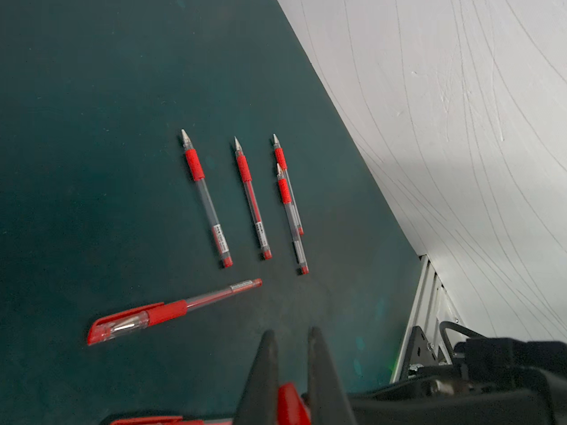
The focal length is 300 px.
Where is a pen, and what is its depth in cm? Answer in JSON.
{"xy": [192, 160], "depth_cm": 29.4}
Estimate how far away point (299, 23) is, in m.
0.687
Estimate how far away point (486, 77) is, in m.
0.533
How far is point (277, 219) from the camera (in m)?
0.363
